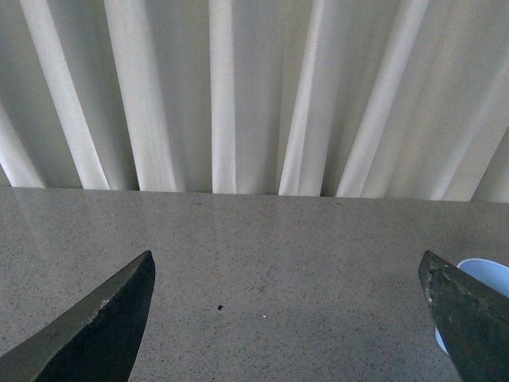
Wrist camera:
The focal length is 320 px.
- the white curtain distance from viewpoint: 51.7 cm
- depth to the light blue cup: 34.0 cm
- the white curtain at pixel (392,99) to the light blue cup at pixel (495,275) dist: 30.4 cm
